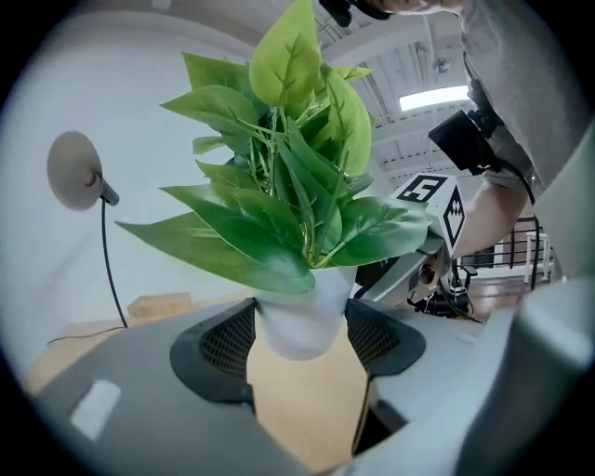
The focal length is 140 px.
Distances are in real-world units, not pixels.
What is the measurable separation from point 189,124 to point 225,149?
0.23 meters

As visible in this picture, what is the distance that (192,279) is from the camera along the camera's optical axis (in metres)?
0.50

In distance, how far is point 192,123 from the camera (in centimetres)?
47.7

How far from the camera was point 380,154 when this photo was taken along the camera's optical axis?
2749 millimetres

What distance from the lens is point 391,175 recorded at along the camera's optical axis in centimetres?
324.0

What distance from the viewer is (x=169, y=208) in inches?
17.58

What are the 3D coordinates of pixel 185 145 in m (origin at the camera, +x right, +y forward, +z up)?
(-0.517, 0.471, 0.413)

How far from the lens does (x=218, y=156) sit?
0.59m

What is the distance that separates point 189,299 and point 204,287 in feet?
0.32

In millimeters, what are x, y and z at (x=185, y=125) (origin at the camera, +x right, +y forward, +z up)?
(-539, 453, 529)

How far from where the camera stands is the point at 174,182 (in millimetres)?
455

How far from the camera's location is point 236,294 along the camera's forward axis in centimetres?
61.4

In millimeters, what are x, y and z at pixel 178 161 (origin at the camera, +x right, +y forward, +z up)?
(-522, 459, 326)

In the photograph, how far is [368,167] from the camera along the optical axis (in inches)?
86.91
